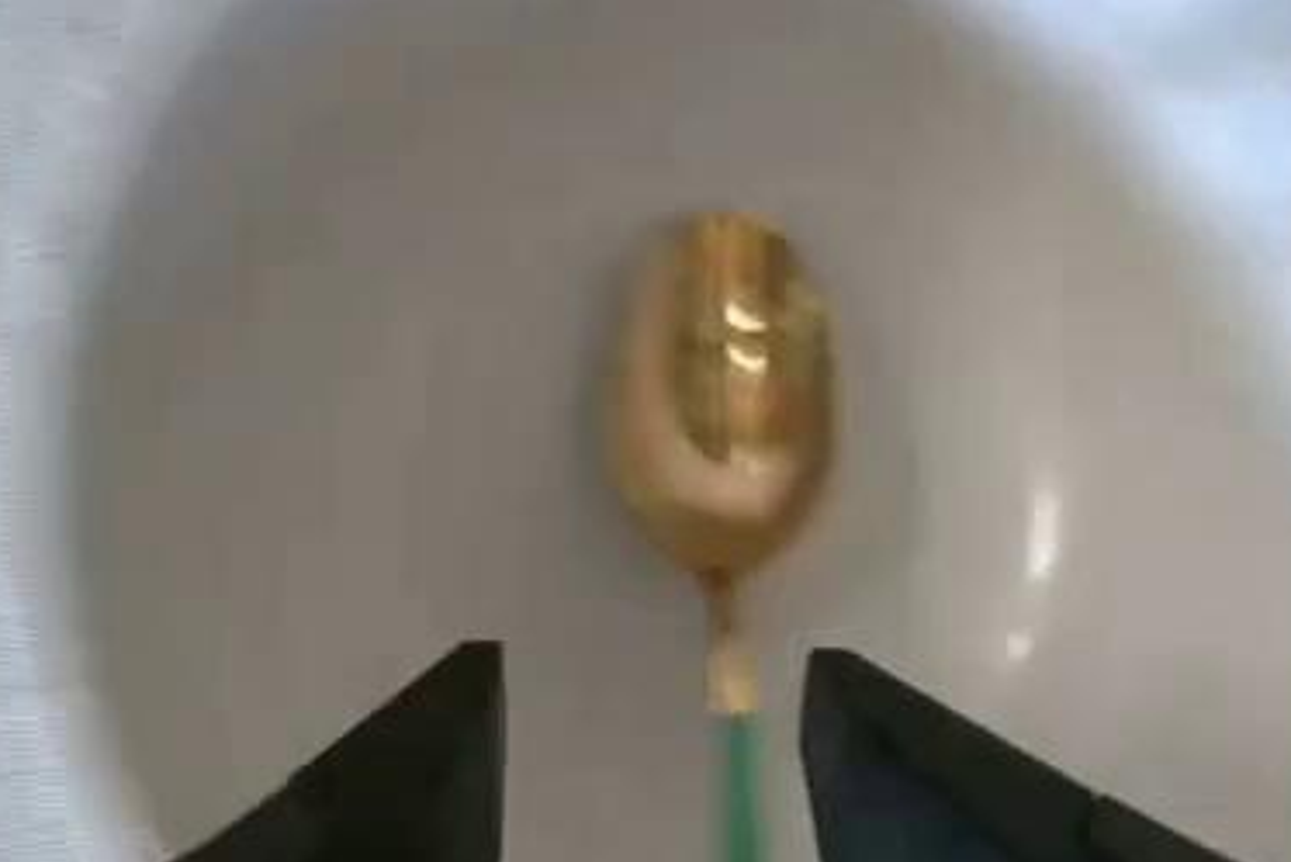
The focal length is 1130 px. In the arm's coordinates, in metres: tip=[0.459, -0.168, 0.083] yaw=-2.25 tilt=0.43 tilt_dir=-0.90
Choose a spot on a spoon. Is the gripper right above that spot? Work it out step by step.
Spoon: at (725, 538)
Where the gripper would land: (598, 668)
Gap right in the image ~ 0.017 m
Gap up in the image ~ 0.019 m
Image right, in the arm's axes = (cos(yaw), sin(yaw)) = (cos(-2.25), sin(-2.25)) = (-0.628, -0.778)
Image up, in the arm's axes = (-sin(yaw), cos(yaw)) = (0.778, -0.628)
Move = gap right * image right + gap up * image up = 0.017 * (-0.628, -0.778) + 0.019 * (0.778, -0.628) = (0.004, -0.025) m
Target = tip + move = (0.459, -0.168) + (0.004, -0.025) = (0.463, -0.193) m
Length of the move = sqrt(0.004**2 + (-0.025)**2) = 0.025 m
Lined up (within 0.02 m)? 0.025 >= 0.02, so no
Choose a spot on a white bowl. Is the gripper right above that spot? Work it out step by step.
White bowl: at (289, 295)
Where the gripper would land: (598, 668)
Gap right in the image ~ -0.047 m
Gap up in the image ~ 0.055 m
Image right, in the arm's axes = (cos(yaw), sin(yaw)) = (cos(-2.25), sin(-2.25)) = (-0.628, -0.778)
Image up, in the arm's axes = (-sin(yaw), cos(yaw)) = (0.778, -0.628)
Move = gap right * image right + gap up * image up = -0.047 * (-0.628, -0.778) + 0.055 * (0.778, -0.628) = (0.072, 0.002) m
Target = tip + move = (0.459, -0.168) + (0.072, 0.002) = (0.531, -0.166) m
Length of the move = sqrt(0.072**2 + 0.002**2) = 0.072 m
Lined up (within 0.02 m)? 0.072 >= 0.02, so no
